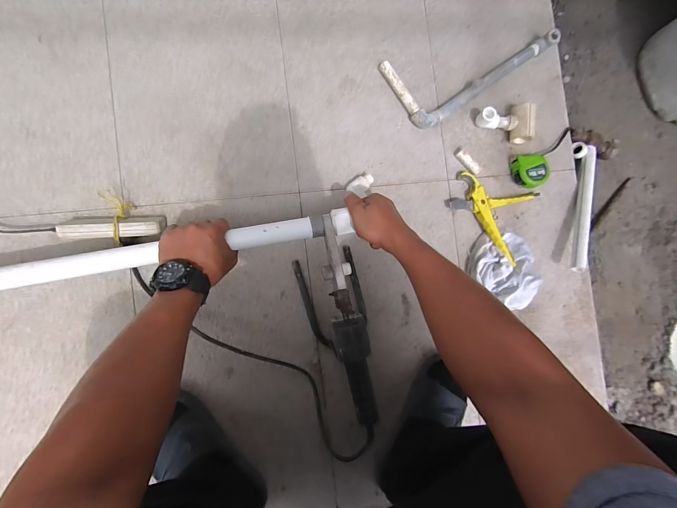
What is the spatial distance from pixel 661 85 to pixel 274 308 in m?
1.073

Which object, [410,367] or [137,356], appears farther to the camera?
[410,367]

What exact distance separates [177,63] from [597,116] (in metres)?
0.968

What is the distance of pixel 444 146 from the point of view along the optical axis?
66.4 cm

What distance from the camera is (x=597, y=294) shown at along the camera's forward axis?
73.0 centimetres

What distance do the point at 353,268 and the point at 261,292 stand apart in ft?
0.582

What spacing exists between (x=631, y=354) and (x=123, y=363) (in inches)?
39.98

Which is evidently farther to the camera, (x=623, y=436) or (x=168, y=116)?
(x=168, y=116)

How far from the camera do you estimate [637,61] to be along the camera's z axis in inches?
33.51

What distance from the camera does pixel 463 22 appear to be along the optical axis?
2.272 feet

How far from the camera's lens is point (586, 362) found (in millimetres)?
703

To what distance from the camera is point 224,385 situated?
574 millimetres

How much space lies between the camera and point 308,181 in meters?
0.607

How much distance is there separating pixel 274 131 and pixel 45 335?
1.727ft

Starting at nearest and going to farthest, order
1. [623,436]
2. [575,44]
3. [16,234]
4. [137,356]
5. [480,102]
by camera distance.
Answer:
[623,436] → [137,356] → [16,234] → [480,102] → [575,44]

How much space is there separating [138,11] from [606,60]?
1.086 meters

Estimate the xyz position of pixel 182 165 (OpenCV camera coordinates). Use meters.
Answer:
(-0.279, -0.159, 0.573)

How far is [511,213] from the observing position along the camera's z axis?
0.680 m

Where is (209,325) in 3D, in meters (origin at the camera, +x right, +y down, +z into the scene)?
(-0.231, 0.127, 0.570)

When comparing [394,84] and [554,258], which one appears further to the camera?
[554,258]

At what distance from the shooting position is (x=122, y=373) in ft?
0.927

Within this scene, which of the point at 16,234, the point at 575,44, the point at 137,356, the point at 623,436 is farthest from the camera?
the point at 575,44

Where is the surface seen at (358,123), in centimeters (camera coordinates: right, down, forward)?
(4.0, -25.9, 63.3)
